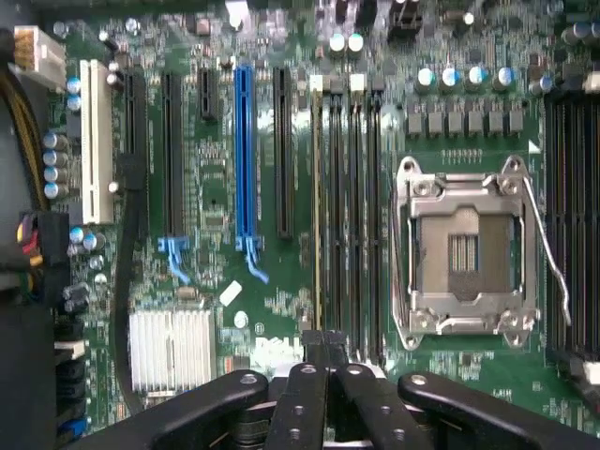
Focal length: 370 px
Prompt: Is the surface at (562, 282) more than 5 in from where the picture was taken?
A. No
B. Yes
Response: B.

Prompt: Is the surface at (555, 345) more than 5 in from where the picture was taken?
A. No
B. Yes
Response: B.

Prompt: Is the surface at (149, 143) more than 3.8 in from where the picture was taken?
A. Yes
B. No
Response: A.

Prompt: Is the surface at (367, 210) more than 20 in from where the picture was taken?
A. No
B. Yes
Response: A.

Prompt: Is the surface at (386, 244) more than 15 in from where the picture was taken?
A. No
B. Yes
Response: A.

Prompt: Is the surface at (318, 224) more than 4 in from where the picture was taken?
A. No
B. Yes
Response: B.

